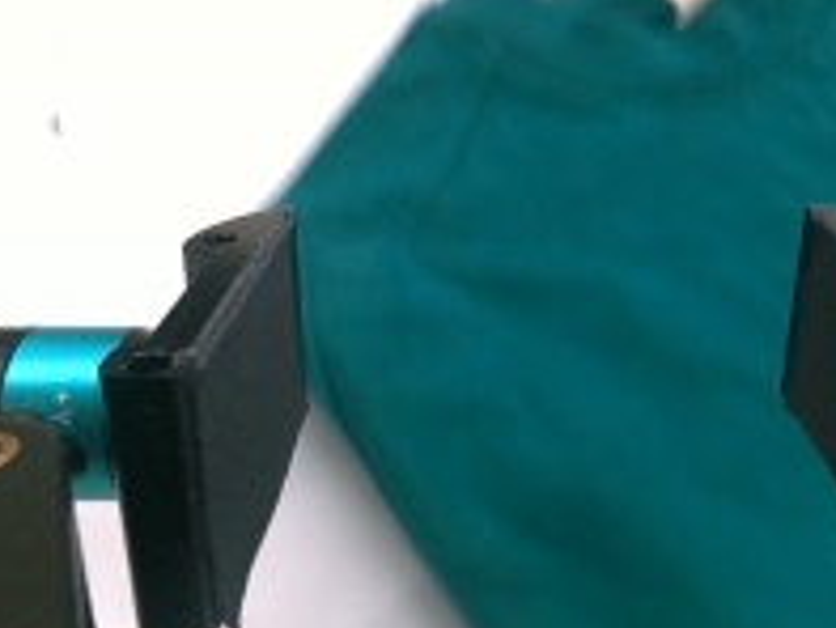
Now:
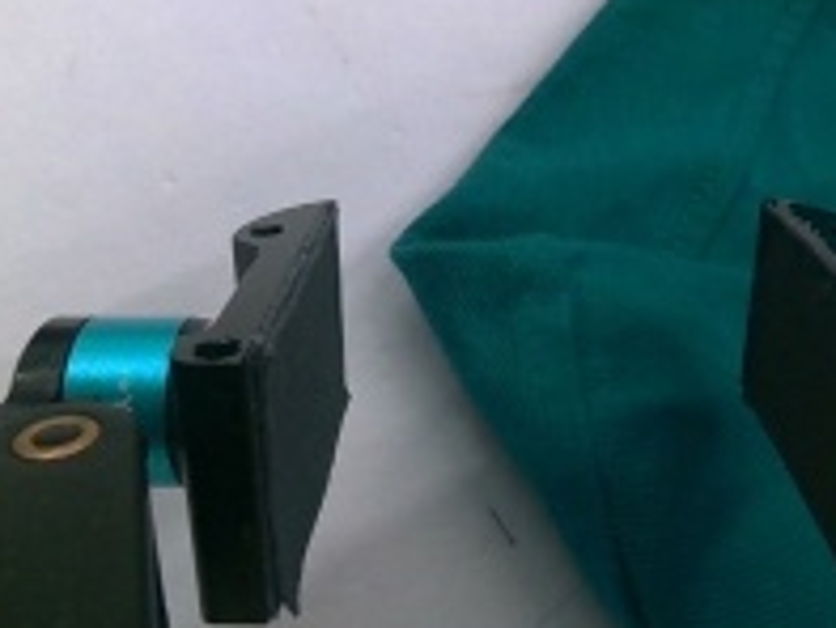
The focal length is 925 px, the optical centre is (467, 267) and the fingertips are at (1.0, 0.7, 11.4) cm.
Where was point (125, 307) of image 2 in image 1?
[73, 319]
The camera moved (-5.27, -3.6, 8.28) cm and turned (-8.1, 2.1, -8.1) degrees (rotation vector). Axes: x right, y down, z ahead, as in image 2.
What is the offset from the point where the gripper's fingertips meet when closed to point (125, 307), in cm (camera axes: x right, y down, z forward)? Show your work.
Match in image 1: (73, 319)
Lens distortion: small
With the camera's turn undone = (73, 319) rotated by (8.1, -2.1, 8.1) degrees = (36, 128)
Parallax in y = 128 - 307 = -179 px
Pixels from centre = 128 - 267 = -139 px
Depth = (focal length * move down - pixels from centre * move ahead) / parallax = (925 * (-3.6) - (-139) * 8.28) / (-179) = (-3330 - (-1150.92)) / (-179) = -2179.08 / (-179) = 12.2 cm
Right of the camera = (x - centre x) * depth / focal length = (125 - 467) * 12.2 / 925 = -4.5 cm
Down from the camera = (y - centre y) * depth / focal length = (307 - 267) * 12.2 / 925 = 0.5 cm
From the fingertips = (right, down, depth) - fingertips = (-4.5, 0.5, 12.2) - (1.0, 0.7, 11.4) = (-5.5, -0.2, 0.8) cm
If I closed now, would that point be between the fingertips? no
